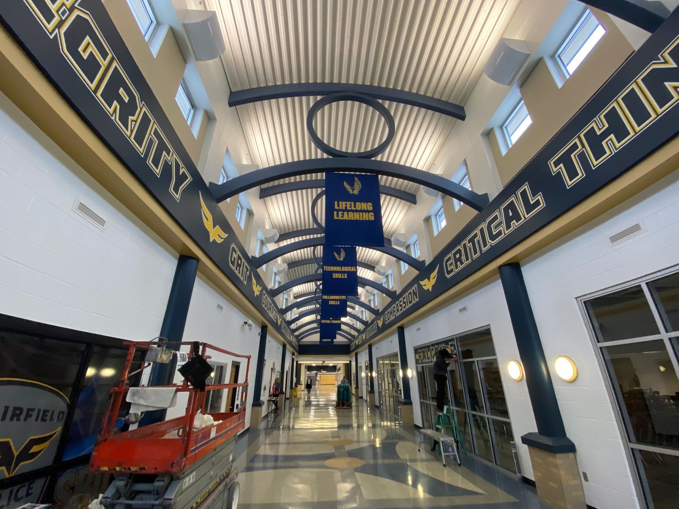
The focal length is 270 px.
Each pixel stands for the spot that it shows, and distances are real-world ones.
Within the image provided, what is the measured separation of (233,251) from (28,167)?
410 cm

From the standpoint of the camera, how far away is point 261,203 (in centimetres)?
889

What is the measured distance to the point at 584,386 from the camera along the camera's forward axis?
3.54 meters

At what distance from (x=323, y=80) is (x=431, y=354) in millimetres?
7915

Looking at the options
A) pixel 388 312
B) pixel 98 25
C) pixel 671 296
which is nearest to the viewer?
pixel 98 25

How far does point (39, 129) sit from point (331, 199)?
3.66 meters

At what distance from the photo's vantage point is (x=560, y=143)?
3432 millimetres

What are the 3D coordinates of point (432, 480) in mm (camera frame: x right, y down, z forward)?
(1586, 3864, 4629)

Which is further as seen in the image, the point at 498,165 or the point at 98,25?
the point at 498,165

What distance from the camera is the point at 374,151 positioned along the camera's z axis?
5.55 meters

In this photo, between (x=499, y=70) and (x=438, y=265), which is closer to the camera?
(x=499, y=70)

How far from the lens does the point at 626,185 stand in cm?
278

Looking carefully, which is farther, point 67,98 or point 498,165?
point 498,165

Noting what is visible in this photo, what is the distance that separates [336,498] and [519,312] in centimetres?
399

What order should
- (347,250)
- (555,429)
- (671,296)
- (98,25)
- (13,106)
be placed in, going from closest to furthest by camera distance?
(13,106) < (98,25) < (671,296) < (555,429) < (347,250)

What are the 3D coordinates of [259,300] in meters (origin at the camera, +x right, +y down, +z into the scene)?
(-2.57, 1.49, 8.66)

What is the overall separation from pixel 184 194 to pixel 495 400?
6.67 m

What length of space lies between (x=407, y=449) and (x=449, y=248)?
497 cm

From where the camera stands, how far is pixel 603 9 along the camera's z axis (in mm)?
2689

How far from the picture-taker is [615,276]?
3223mm

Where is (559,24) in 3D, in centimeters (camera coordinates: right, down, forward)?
(317, -331, 389)

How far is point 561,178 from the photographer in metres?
3.45

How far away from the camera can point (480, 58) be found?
209 inches
